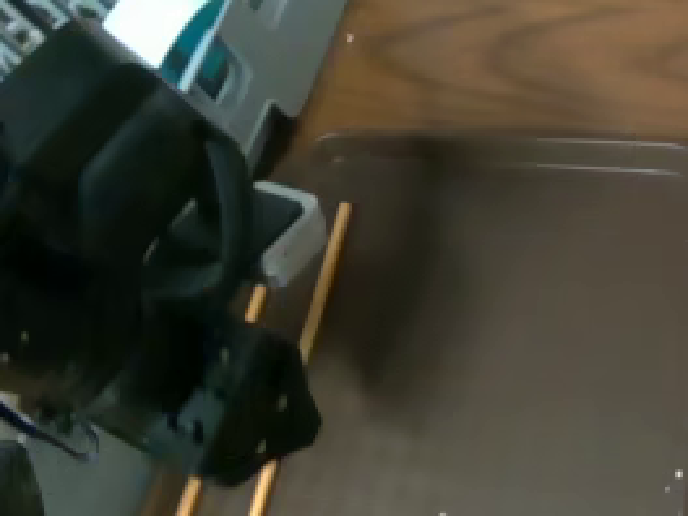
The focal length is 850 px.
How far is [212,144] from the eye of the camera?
29.8 centimetres

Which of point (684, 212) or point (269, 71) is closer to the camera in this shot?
point (684, 212)

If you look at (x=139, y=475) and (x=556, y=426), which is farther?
(x=139, y=475)

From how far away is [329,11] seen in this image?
0.61 m

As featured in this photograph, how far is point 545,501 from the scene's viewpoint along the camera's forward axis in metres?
0.42

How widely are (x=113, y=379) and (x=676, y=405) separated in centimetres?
26.3

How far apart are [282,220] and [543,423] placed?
173mm

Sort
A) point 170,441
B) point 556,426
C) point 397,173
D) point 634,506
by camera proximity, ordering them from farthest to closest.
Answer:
point 397,173
point 556,426
point 634,506
point 170,441

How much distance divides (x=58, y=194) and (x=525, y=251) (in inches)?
11.01

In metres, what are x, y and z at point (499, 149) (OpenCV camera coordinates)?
(0.096, -0.067, 0.511)

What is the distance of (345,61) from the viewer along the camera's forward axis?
60.3 centimetres

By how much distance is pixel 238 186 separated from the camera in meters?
0.32

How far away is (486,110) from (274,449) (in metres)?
0.25

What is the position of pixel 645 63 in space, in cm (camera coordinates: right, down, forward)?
(18.6, -12.0, 49.9)

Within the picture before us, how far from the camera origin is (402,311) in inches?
19.53

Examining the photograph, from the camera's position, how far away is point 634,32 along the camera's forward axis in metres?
0.51

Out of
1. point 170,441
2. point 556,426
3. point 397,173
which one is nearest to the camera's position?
point 170,441

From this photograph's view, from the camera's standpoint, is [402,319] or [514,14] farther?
[514,14]

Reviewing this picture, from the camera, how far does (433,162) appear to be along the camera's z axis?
530 millimetres

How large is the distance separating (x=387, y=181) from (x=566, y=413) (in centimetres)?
19.0

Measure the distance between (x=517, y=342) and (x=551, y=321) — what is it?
0.02 m

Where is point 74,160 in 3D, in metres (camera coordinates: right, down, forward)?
(-0.083, -0.031, 0.275)

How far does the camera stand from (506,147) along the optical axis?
0.51 meters
